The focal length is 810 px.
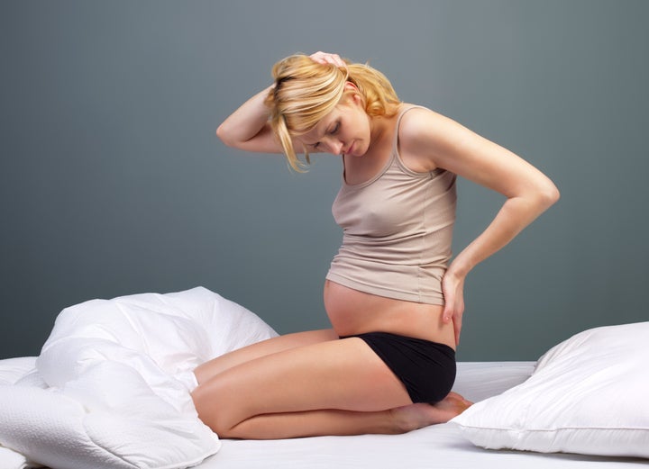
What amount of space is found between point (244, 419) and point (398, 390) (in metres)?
0.38

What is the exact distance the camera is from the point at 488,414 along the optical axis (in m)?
1.73

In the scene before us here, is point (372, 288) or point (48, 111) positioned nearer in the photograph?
point (372, 288)

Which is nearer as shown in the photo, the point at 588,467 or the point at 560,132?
the point at 588,467

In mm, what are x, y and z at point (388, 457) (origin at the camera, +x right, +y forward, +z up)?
(135, 1697, -467)

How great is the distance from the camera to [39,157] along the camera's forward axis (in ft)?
12.7

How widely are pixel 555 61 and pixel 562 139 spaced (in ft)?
1.12

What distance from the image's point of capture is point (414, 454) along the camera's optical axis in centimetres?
173

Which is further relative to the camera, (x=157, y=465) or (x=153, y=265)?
(x=153, y=265)

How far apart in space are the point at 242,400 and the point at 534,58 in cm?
231

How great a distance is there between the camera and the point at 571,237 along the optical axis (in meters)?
3.61

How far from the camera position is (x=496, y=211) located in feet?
11.9

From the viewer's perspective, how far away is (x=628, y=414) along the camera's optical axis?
1.60 metres

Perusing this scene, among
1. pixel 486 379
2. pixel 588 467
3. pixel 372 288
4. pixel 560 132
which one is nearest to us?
pixel 588 467

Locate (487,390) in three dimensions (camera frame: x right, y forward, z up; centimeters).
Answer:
(48, 240, -46)

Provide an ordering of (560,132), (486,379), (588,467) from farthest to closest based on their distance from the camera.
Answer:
1. (560,132)
2. (486,379)
3. (588,467)

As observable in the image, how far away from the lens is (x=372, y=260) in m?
2.03

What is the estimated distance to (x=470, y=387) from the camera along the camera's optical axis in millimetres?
2445

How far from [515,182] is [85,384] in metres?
1.08

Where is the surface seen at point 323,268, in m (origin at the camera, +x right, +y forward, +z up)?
(-0.01, 3.78, -0.16)

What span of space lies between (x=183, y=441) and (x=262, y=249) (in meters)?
2.13

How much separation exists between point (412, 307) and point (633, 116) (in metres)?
2.04

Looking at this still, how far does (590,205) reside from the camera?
11.8ft
